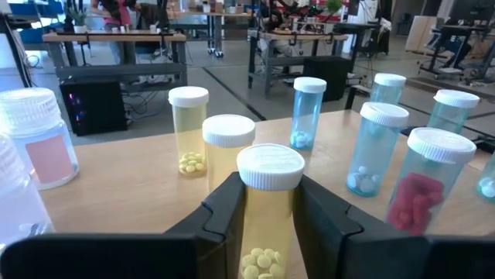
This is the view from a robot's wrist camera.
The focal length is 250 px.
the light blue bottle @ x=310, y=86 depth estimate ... 20.9 centimeters.
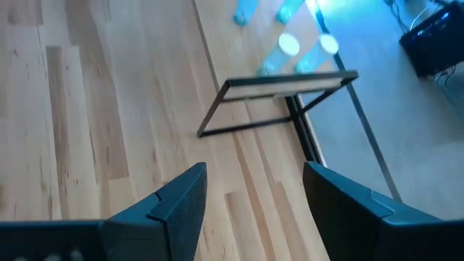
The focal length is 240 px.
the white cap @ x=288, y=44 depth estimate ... 25.7 centimeters.
